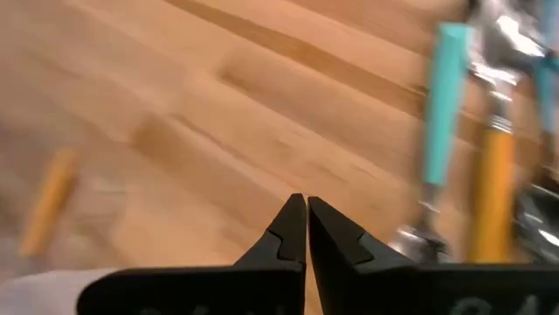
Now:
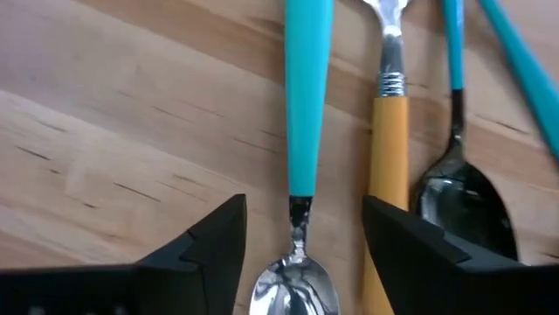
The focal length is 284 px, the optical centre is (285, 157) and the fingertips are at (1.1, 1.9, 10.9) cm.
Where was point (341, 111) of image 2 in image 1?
[461, 139]
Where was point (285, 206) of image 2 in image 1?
[418, 192]
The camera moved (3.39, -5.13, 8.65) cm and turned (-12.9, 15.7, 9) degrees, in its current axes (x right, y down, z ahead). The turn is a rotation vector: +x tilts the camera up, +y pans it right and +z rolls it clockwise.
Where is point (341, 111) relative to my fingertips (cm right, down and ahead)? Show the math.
In image 1: (461, 139)
Lens distortion: small
Without the rotation = (461, 139) rotated by (12.9, -15.7, -9) degrees = (363, 59)
Shift in y = 59 − 111 = -52 px
Pixels from centre = 59 − 157 = -98 px
Depth = (focal length × move down − pixels from centre × move ahead) / shift = (284 × (-5.13) − (-98) × 8.65) / (-52) = (-1456.92 − (-847.7)) / (-52) = -609.22 / (-52) = 11.7 cm
Right of the camera = (x − centre x) × depth / focal length = (341 − 285) × 11.7 / 284 = 2.3 cm
Down from the camera = (y − centre y) × depth / focal length = (111 − 157) × 11.7 / 284 = -1.9 cm
From the fingertips = (right, down, depth) − fingertips = (2.3, -1.9, 11.7) − (1.1, 1.9, 10.9) = (1.2, -3.8, 0.8) cm
If I closed now, would that point be between the fingertips? no
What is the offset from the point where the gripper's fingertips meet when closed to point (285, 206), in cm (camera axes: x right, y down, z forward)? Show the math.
In image 1: (418, 192)
Lens distortion: small
Without the rotation = (418, 192) rotated by (12.9, -15.7, -9) degrees = (331, 114)
Shift in y = 114 − 206 = -92 px
Pixels from centre = 114 − 157 = -43 px
Depth = (focal length × move down − pixels from centre × move ahead) / shift = (284 × (-5.13) − (-43) × 8.65) / (-92) = (-1456.92 − (-371.95)) / (-92) = -1084.97 / (-92) = 11.8 cm
Right of the camera = (x − centre x) × depth / focal length = (285 − 285) × 11.8 / 284 = 0.0 cm
Down from the camera = (y − centre y) × depth / focal length = (206 − 157) × 11.8 / 284 = 2.0 cm
From the fingertips = (right, down, depth) − fingertips = (0.0, 2.0, 11.8) − (1.1, 1.9, 10.9) = (-1.1, 0.1, 0.9) cm
If I closed now, would that point be between the fingertips? maybe
